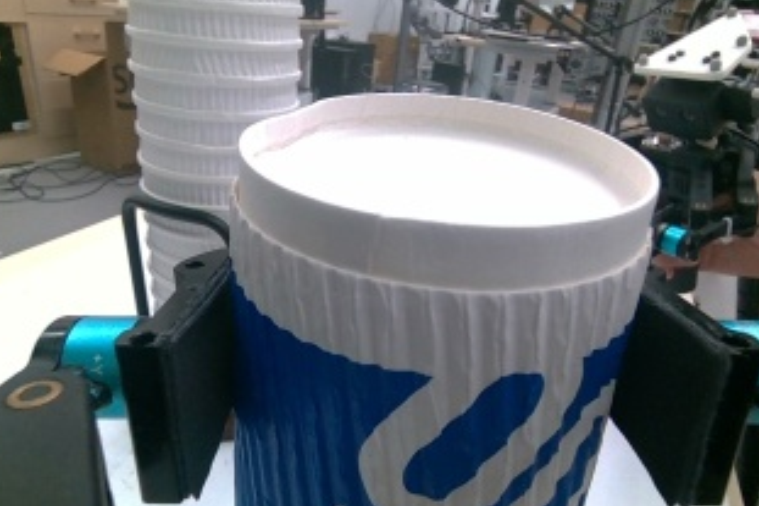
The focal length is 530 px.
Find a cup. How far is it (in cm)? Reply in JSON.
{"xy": [433, 353], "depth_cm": 6.3}
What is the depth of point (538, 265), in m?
0.061
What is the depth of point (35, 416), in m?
0.061
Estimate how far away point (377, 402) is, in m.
0.067
